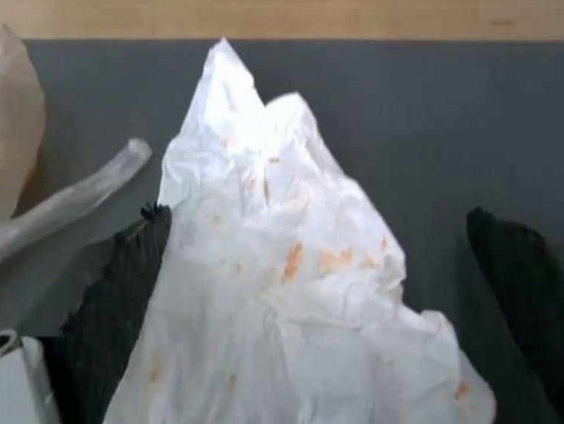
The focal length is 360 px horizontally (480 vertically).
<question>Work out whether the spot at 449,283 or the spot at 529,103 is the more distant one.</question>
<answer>the spot at 529,103</answer>
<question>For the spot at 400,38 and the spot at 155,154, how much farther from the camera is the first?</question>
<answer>approximately 3.1 cm</answer>
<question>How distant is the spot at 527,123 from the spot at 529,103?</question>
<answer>approximately 1.0 cm</answer>
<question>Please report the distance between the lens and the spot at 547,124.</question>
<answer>approximately 13.0 cm</answer>
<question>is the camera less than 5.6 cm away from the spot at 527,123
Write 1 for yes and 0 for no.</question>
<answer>0</answer>
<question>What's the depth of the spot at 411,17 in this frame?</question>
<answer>approximately 17.5 cm</answer>
